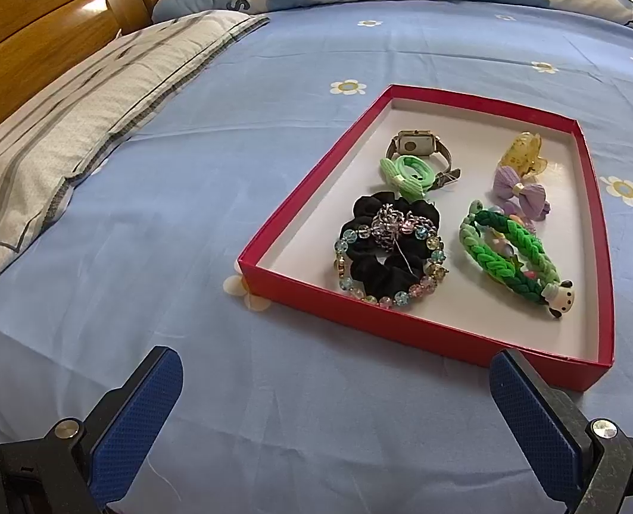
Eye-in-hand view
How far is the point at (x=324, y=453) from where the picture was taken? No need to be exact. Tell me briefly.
Around 6 inches.
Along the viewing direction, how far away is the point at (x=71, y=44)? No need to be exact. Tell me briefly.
Its depth is about 25 inches.
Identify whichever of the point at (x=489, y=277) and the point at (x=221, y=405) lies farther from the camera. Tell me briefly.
the point at (x=489, y=277)
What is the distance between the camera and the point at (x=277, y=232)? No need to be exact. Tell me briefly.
I'd say 9 inches.
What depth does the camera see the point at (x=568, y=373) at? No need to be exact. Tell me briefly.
That's 6 inches.
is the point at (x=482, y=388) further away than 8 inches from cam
no
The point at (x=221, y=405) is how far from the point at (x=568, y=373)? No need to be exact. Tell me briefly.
7 inches or so.
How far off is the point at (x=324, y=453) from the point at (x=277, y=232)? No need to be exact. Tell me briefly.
They're about 6 inches apart.
